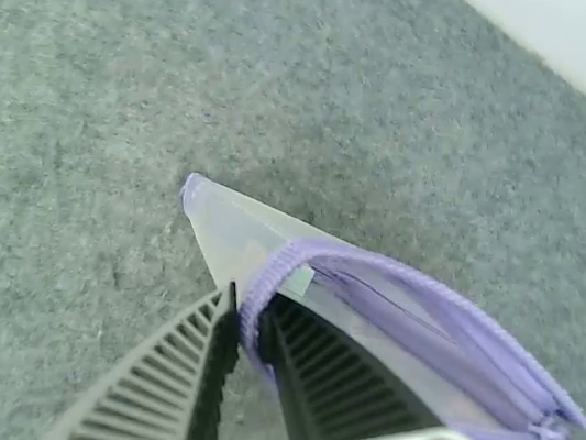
The spot at [29, 396] is how far from the spot at [170, 215] (cm)? A rough figure will do. Answer in JSON.
=> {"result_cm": 12}
How far off is the spot at [118, 277] from the spot at [422, 133] (cm)? A rough figure will do. Answer in JSON.
=> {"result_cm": 21}
Is it the spot at [118, 277] or the spot at [521, 220] that's farther from the camera? Answer in JSON.
=> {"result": "spot at [521, 220]"}
What's the range from the camera to the spot at [107, 130] (cm)? A rough figure will do. Answer in JSON.
=> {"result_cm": 26}
In terms of depth, which comes first from the camera: the spot at [422, 133] or the spot at [29, 396]? Answer in JSON.
=> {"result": "spot at [29, 396]"}
Compute the depth of the spot at [170, 215] in camera coordinates. I need it in cm. A rough figure will do. Answer in JSON.
=> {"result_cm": 27}
